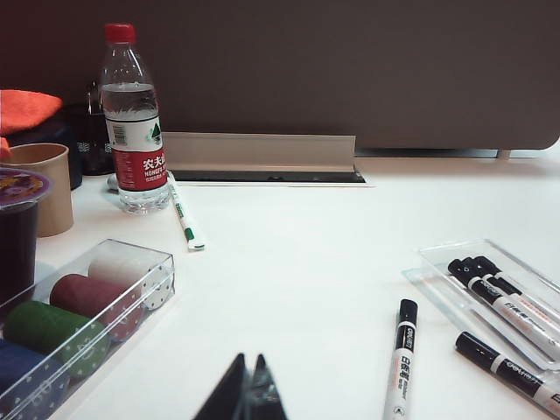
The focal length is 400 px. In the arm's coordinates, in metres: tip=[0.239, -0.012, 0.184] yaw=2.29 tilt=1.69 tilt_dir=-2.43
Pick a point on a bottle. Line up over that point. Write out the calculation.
Bottle: at (129, 100)
Going straight down, the gripper lands: below the image
Error right in the image ~ -0.178 m
Error up in the image ~ 0.410 m
Image right, in the arm's axes = (cos(yaw), sin(yaw)) = (cos(2.29), sin(2.29)) = (-0.659, 0.752)
Image up, in the arm's axes = (-sin(yaw), cos(yaw)) = (-0.752, -0.659)
Move = error right * image right + error up * image up = -0.178 * (-0.659, 0.752) + 0.410 * (-0.752, -0.659) = (-0.191, -0.404) m
New position = tip + move = (0.239, -0.012) + (-0.191, -0.404) = (0.048, -0.416) m
Distance to move = sqrt((-0.191)**2 + (-0.404)**2) = 0.447 m
Lined up already (within 0.02 m)? 0.447 >= 0.02, so no
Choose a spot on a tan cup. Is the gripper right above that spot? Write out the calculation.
Tan cup: at (49, 162)
Going straight down, the gripper lands: below the image
Error right in the image ~ -0.259 m
Error up in the image ~ 0.361 m
Image right, in the arm's axes = (cos(yaw), sin(yaw)) = (cos(2.29), sin(2.29)) = (-0.659, 0.752)
Image up, in the arm's axes = (-sin(yaw), cos(yaw)) = (-0.752, -0.659)
Move = error right * image right + error up * image up = -0.259 * (-0.659, 0.752) + 0.361 * (-0.752, -0.659) = (-0.101, -0.433) m
New position = tip + move = (0.239, -0.012) + (-0.101, -0.433) = (0.138, -0.445) m
Distance to move = sqrt((-0.101)**2 + (-0.433)**2) = 0.445 m
Lined up (within 0.02 m)? 0.445 >= 0.02, so no
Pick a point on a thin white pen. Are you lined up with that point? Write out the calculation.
Thin white pen: at (195, 242)
Going straight down, the gripper lands: below the image
Error right in the image ~ -0.099 m
Error up in the image ~ 0.339 m
Image right, in the arm's axes = (cos(yaw), sin(yaw)) = (cos(2.29), sin(2.29)) = (-0.659, 0.752)
Image up, in the arm's axes = (-sin(yaw), cos(yaw)) = (-0.752, -0.659)
Move = error right * image right + error up * image up = -0.099 * (-0.659, 0.752) + 0.339 * (-0.752, -0.659) = (-0.190, -0.298) m
New position = tip + move = (0.239, -0.012) + (-0.190, -0.298) = (0.049, -0.310) m
Distance to move = sqrt((-0.190)**2 + (-0.298)**2) = 0.353 m
Lined up (within 0.02 m)? 0.353 >= 0.02, so no
